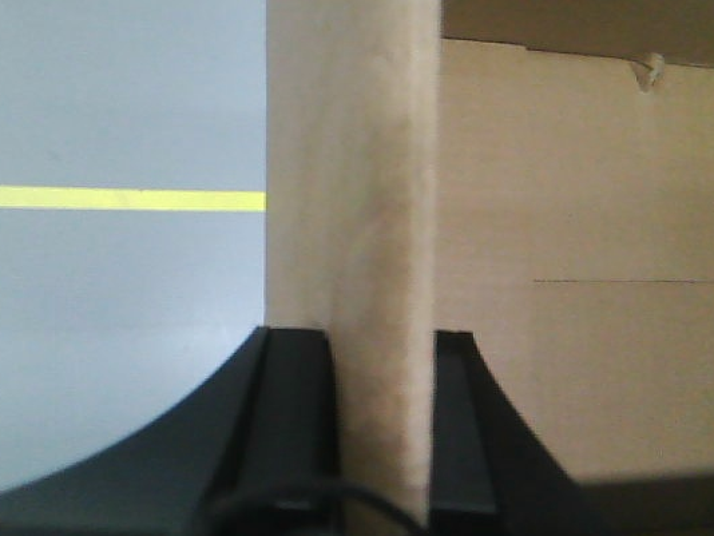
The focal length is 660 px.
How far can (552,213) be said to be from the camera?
35.0cm

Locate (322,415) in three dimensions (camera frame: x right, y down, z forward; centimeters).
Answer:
(-0.4, 1.9, 8.7)

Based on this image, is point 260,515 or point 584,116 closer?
point 260,515

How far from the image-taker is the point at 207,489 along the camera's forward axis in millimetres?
65

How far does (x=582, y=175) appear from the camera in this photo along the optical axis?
1.172ft

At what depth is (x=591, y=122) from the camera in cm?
36.1

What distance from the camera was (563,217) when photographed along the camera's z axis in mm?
352

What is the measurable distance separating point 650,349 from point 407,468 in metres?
0.32

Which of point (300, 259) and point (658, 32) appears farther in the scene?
point (658, 32)

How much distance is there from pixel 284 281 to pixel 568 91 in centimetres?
25.0

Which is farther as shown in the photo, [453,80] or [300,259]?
[453,80]

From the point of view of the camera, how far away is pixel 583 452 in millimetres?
343

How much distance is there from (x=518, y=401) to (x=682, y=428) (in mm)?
96

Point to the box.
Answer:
(350, 175)

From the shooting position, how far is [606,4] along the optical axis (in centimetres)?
30.6

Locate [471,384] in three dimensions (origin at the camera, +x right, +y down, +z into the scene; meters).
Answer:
(0.016, 0.016, 0.094)

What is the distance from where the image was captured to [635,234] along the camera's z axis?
364mm
